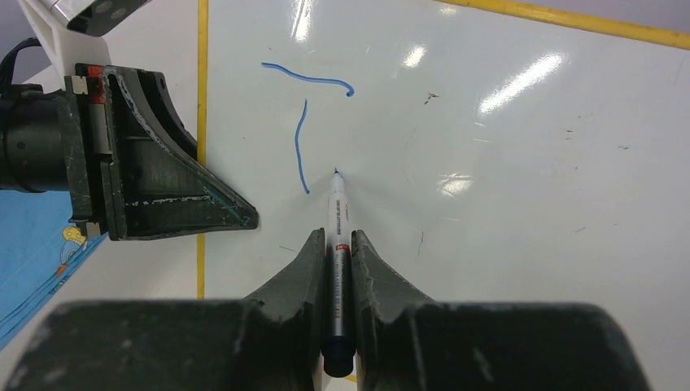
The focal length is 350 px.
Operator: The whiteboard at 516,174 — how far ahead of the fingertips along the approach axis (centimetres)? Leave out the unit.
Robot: 3.5
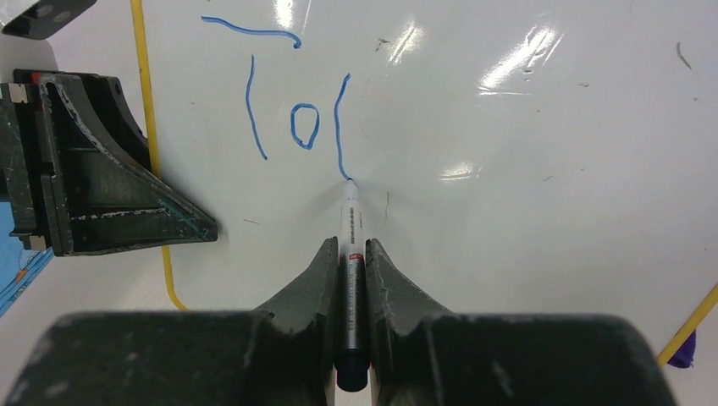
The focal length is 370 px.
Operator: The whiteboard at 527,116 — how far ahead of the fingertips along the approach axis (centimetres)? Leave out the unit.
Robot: 8.2
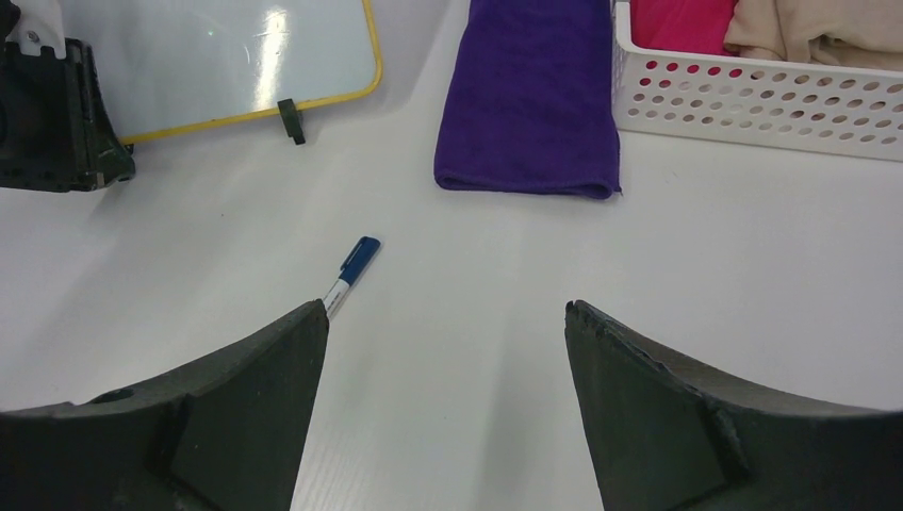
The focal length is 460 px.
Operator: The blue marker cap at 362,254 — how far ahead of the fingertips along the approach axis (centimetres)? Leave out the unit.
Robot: 13.3
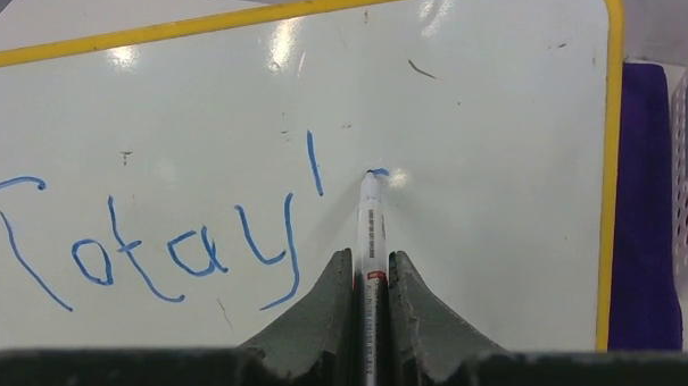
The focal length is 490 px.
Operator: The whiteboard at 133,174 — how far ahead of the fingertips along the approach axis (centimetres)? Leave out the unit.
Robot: 6.6
